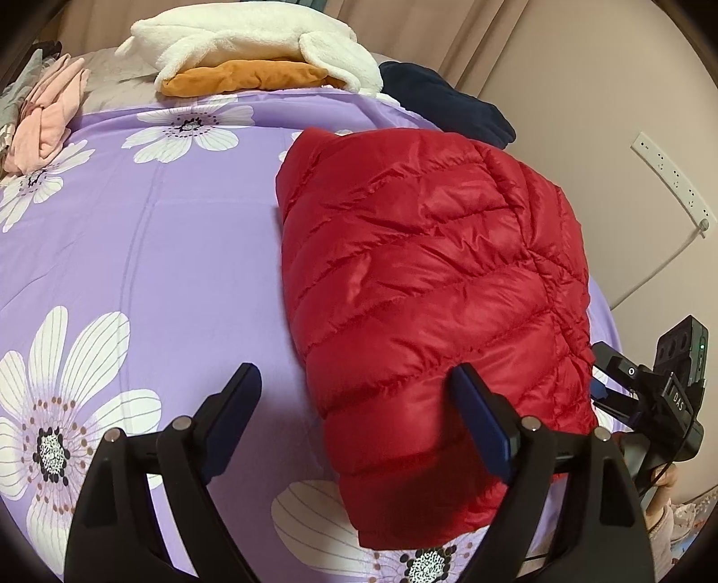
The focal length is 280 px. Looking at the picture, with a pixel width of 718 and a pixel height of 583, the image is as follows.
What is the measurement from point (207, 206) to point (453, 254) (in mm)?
257

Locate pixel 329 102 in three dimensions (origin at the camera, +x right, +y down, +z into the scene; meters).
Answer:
(-0.059, -0.370, 0.439)

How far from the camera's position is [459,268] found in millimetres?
143

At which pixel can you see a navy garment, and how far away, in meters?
[448,107], 0.453 meters

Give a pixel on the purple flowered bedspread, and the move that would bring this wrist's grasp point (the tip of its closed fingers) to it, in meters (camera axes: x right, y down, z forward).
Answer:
(134, 251), offset (-0.216, -0.077, 0.070)

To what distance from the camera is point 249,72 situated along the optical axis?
0.357 meters

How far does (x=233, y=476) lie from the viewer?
144mm

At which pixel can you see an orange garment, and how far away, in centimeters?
(251, 76), 36.4 centimeters

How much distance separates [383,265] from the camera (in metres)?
0.147

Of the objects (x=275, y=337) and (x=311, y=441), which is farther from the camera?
(x=275, y=337)

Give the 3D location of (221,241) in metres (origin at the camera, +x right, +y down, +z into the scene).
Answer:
(-0.136, -0.053, 0.246)

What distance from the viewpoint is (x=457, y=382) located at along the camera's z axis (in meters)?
0.112

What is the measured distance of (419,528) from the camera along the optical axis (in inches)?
4.04

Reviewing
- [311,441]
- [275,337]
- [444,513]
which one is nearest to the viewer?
[444,513]

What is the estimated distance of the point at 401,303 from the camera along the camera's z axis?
137 millimetres

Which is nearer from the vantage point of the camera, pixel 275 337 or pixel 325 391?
pixel 325 391

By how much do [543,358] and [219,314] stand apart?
0.776 feet

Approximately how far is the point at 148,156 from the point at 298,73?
310 mm

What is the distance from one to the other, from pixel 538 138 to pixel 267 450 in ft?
4.596

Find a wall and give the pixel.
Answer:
(606, 89)

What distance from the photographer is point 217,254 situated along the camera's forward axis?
23.8 cm
